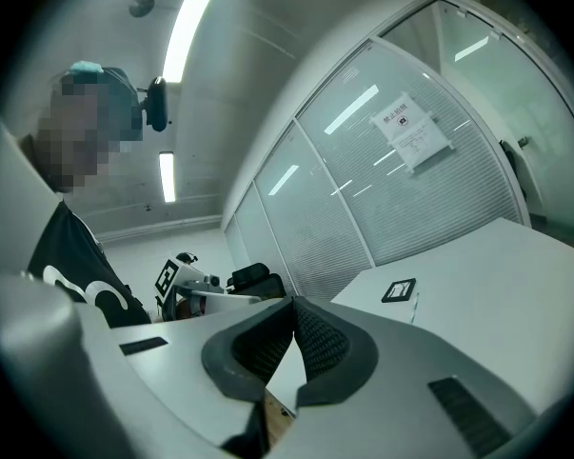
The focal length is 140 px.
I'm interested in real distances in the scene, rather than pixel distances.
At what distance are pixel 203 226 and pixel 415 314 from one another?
4045 mm

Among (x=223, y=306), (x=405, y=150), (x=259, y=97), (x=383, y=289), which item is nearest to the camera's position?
(x=223, y=306)

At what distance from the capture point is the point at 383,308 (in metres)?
0.442

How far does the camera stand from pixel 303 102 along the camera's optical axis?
1.139m

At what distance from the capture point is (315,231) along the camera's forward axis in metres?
1.369

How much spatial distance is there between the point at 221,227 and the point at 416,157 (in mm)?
3917

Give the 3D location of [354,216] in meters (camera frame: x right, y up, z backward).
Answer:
(0.526, 0.099, -1.049)

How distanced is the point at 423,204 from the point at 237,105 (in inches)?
108.78

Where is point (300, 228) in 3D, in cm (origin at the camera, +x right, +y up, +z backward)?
(14.1, 1.5, -151.5)

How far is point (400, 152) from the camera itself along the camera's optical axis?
704mm

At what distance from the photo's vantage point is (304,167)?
1.332 metres

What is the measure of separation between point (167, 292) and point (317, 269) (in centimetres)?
139.4

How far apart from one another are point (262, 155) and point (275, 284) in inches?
62.41

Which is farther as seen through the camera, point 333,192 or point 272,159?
point 272,159

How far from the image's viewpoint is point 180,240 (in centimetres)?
303.3

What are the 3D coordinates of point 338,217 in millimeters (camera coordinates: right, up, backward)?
(431, 99, -1158)

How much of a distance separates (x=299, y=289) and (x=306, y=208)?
102.2cm

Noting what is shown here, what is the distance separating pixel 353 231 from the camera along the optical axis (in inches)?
42.22

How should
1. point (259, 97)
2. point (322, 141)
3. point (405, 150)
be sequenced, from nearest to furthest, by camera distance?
1. point (405, 150)
2. point (322, 141)
3. point (259, 97)

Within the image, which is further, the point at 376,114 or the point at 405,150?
the point at 376,114

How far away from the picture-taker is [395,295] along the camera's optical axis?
0.454m

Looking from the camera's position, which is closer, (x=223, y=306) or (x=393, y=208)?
(x=223, y=306)

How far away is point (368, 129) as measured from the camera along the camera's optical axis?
0.815 m
